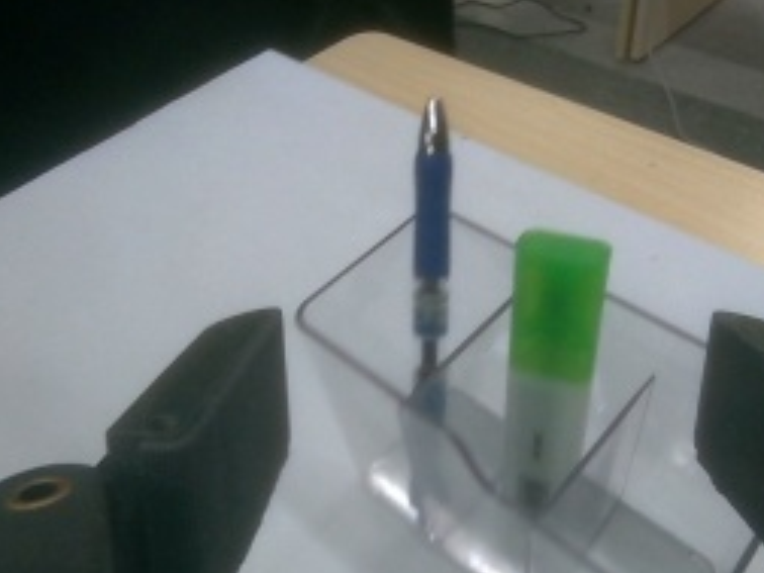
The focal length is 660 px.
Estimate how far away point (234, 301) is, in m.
0.331
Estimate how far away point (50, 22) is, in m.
0.736
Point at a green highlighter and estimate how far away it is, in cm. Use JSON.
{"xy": [559, 262], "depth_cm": 16.9}
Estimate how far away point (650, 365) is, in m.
0.184
